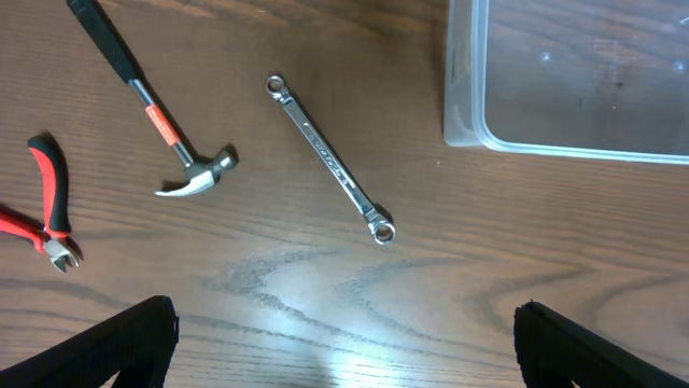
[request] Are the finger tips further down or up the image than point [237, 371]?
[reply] Up.
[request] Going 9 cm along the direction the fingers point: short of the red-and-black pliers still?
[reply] Yes.
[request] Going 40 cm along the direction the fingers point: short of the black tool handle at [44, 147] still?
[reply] No.
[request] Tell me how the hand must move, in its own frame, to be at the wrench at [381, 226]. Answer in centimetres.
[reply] Right 2.9 cm / down 8.1 cm / forward 18.1 cm.
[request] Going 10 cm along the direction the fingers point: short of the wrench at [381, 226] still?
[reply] Yes.
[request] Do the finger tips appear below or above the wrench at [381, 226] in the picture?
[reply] Below.
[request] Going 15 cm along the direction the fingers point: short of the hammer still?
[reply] Yes.
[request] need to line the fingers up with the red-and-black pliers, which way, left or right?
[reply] Left.
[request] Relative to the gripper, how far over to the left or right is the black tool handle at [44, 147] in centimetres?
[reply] Left 24.2 cm.
